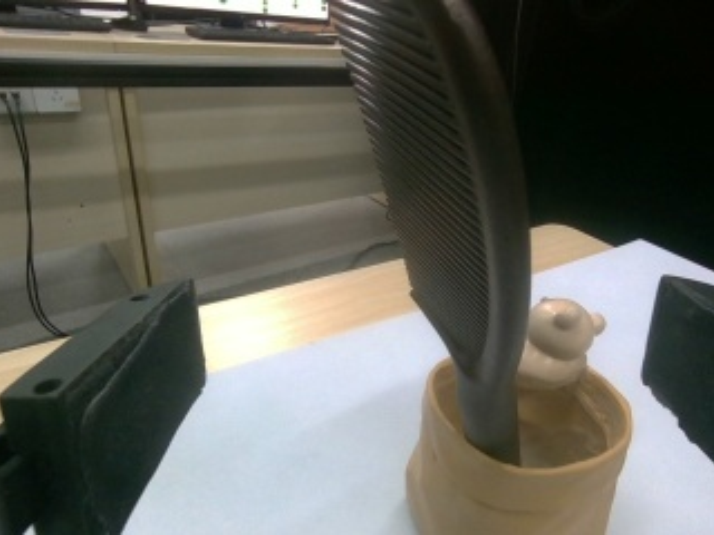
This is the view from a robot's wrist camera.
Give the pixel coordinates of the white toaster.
I don't see any white toaster in this image.
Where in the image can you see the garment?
I can't spot any garment.
Given 8 inches, is the cup @ (520, 469) nearer the camera than that? Return a boolean.
true
